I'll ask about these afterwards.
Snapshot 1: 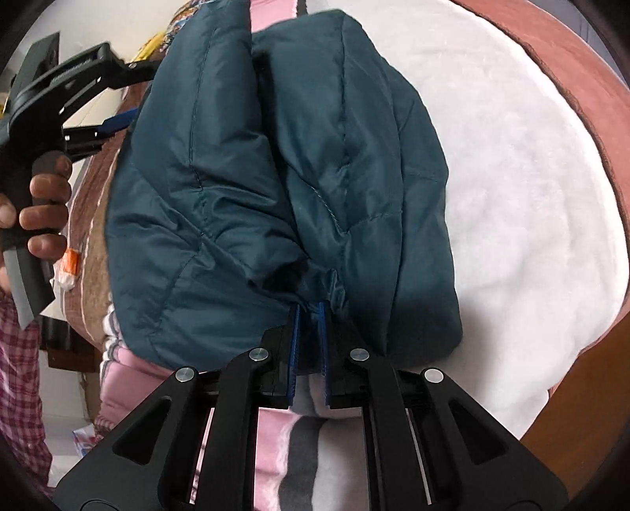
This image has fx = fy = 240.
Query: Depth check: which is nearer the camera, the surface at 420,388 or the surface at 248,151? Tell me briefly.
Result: The surface at 420,388 is closer to the camera.
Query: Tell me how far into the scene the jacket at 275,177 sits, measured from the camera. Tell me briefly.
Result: About 0.121 m from the camera.
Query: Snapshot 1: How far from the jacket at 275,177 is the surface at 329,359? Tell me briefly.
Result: The distance is about 0.092 m.
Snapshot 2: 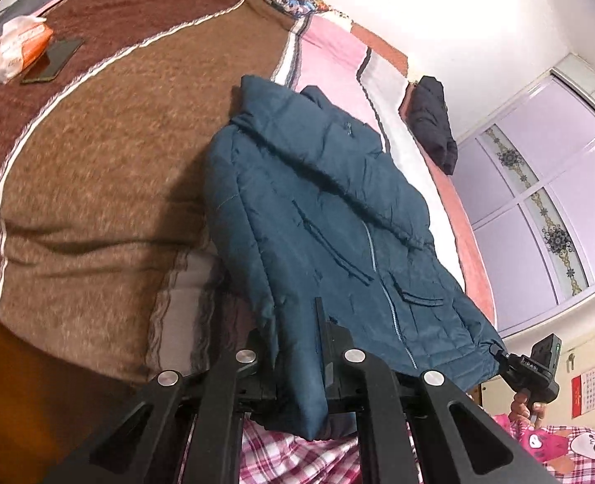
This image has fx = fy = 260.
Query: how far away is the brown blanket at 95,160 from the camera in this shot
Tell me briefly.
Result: Estimated at 0.208 m.
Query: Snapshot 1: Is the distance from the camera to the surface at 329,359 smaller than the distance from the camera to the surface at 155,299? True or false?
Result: True
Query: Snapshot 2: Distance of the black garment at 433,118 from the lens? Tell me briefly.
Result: 1.134 m.
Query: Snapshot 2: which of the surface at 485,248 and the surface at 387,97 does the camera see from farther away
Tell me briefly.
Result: The surface at 485,248 is the farther one.
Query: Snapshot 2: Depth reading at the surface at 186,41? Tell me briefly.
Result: Maybe 0.386 m.
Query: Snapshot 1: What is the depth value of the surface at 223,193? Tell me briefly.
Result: I'd estimate 0.109 m.
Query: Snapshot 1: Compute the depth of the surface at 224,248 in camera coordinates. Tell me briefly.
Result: 0.111 m, roughly.
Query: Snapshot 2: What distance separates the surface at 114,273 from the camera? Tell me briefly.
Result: The surface at 114,273 sits about 0.204 m away.
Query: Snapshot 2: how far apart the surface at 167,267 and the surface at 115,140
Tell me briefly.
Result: ~0.170 m
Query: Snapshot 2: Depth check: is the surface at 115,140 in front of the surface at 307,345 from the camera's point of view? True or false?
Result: False
